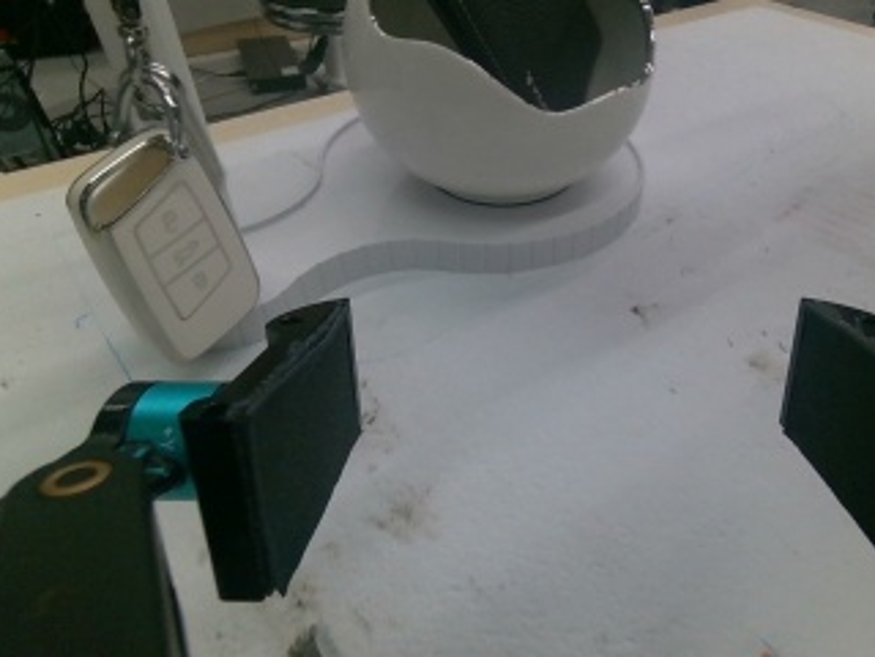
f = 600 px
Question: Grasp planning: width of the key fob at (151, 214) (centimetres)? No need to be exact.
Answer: Somewhere near 4 centimetres.

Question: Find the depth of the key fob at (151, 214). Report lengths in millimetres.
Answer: The key fob at (151, 214) sits about 178 millimetres away.

